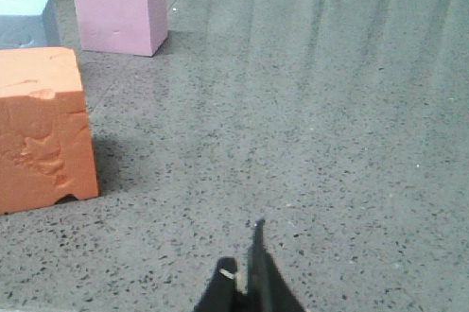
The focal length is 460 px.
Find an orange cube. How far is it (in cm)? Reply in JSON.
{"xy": [16, 148], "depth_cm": 20.8}
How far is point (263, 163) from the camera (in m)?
0.27
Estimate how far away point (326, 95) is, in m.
0.35
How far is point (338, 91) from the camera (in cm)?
36.5
